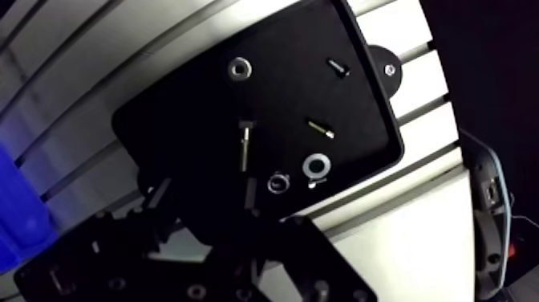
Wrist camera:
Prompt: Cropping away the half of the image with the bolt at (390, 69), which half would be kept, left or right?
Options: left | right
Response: left

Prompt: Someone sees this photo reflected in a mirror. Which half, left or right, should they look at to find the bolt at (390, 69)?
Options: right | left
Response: left

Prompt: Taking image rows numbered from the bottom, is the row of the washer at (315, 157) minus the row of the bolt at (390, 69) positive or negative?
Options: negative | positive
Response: negative

